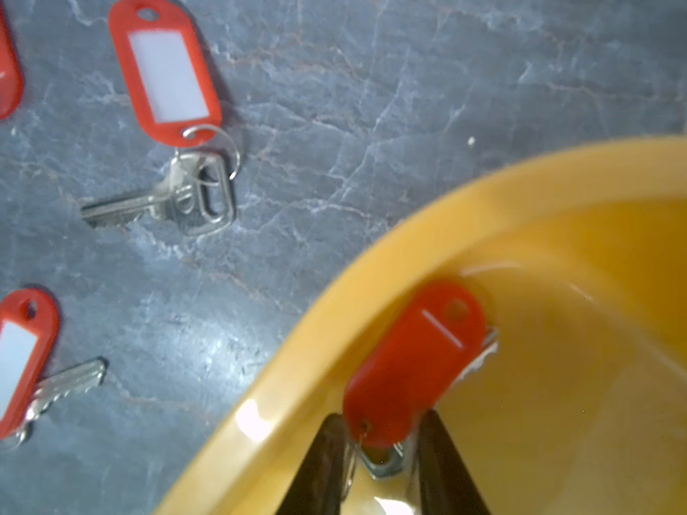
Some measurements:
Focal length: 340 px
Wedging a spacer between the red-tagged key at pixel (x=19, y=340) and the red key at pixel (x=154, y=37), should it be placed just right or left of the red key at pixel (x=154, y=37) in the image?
left
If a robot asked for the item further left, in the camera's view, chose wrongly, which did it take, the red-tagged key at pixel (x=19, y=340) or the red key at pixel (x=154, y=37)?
the red key
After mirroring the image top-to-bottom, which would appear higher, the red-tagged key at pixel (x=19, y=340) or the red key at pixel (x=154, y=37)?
the red-tagged key
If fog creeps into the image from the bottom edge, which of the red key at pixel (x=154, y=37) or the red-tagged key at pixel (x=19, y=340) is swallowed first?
the red-tagged key
